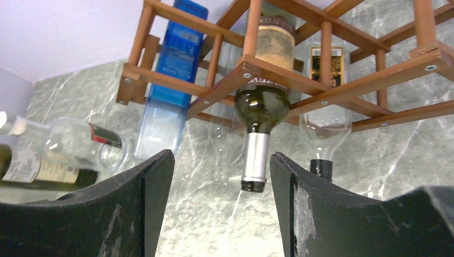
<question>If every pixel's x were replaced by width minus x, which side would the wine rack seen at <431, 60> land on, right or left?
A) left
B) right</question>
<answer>A</answer>
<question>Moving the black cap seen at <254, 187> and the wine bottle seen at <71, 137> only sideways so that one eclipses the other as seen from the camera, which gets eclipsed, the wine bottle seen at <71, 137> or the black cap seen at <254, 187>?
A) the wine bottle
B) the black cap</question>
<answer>A</answer>
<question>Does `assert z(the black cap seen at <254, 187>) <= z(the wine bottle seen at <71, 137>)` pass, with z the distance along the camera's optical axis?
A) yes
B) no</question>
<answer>A</answer>
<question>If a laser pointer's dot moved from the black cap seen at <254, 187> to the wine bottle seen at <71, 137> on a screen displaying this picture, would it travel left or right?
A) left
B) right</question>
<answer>A</answer>
